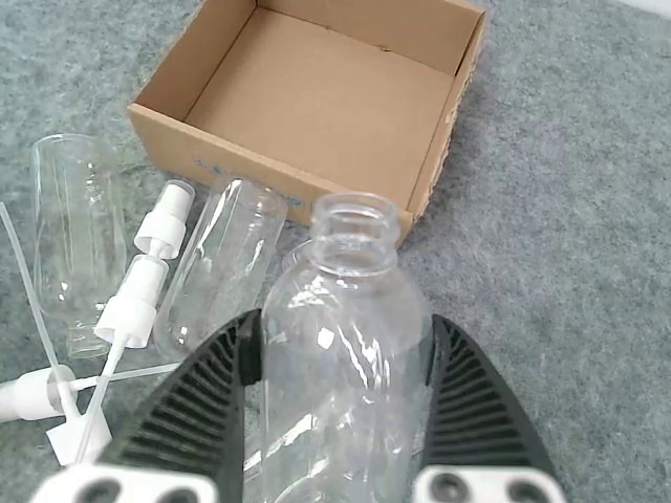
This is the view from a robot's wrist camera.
How wide does the hand have to open to take the bottle @ column 80, row 243 in cm? Digits only.
4.8
Need the closer of the cardboard box and the bottle @ column 80, row 243 to the camera.
bottle
